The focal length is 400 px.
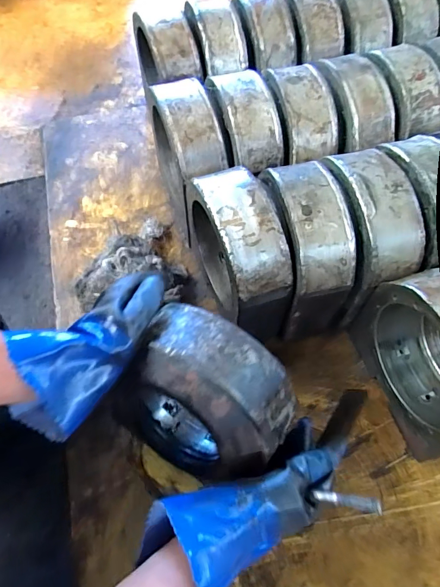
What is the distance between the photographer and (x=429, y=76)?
26.28 inches

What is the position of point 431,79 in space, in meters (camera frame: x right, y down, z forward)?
(0.357, -0.361, 0.666)

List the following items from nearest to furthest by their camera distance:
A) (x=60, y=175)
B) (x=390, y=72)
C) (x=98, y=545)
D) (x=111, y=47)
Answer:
(x=98, y=545)
(x=390, y=72)
(x=60, y=175)
(x=111, y=47)

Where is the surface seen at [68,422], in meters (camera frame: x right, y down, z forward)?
(-0.143, 0.122, 0.373)

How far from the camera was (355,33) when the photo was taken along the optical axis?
77.4 cm

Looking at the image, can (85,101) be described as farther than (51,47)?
No

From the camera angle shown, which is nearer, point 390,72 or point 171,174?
point 390,72

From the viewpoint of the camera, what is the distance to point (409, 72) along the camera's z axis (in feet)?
2.200

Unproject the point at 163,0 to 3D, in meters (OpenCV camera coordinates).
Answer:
(-0.188, -0.979, 1.322)

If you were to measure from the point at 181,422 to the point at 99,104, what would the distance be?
0.860 meters

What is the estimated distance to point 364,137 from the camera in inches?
26.22

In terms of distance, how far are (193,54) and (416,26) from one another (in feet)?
1.496

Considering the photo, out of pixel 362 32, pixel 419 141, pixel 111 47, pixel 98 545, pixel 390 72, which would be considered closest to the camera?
pixel 98 545

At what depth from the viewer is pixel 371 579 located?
1.754 feet

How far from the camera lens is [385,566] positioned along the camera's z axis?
0.542 m

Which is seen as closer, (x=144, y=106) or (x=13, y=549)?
(x=13, y=549)

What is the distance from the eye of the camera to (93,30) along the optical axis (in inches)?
47.67

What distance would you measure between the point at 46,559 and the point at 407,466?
53.5 cm

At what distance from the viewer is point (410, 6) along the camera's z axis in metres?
0.784

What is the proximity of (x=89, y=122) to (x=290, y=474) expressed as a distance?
3.081 feet

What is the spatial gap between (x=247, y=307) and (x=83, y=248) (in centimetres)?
41.5

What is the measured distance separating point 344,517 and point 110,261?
0.536 metres

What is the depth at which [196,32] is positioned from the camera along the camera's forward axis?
75.2 cm
